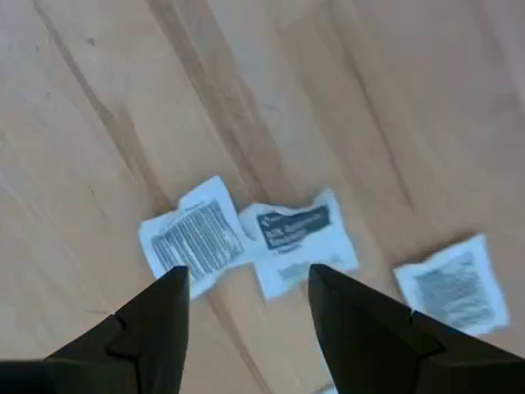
Operator: Where is the small white packet at <300, 233> left-right relative to the gripper fingers, and how far?
Robot: It's 3.4 centimeters right.
Operator: Would the gripper still be short of the small white packet at <300, 233> after advancing 4 centimeters in the direction it points? Reply YES or NO.
Robot: YES
